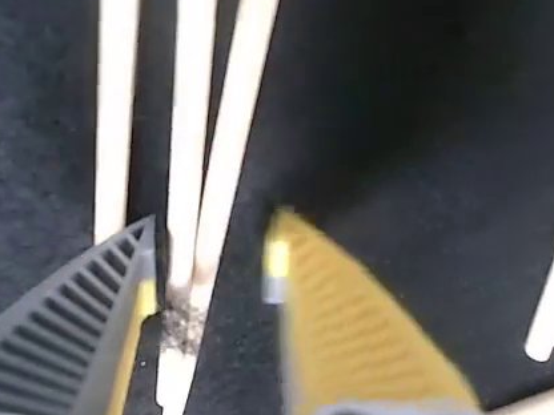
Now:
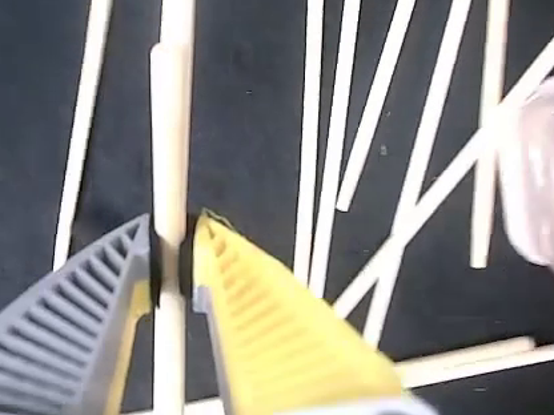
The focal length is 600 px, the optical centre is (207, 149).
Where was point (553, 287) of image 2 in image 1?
out of view
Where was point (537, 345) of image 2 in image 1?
out of view
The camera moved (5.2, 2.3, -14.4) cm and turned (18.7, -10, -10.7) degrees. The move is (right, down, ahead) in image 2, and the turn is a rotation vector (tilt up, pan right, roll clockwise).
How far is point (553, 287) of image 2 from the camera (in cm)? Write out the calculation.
Same point in image 1: out of view, so can't triangulate
Depth ≈ 24.0 cm
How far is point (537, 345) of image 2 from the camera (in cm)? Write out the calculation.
Same point in image 1: out of view, so can't triangulate
Depth ≈ 24.4 cm
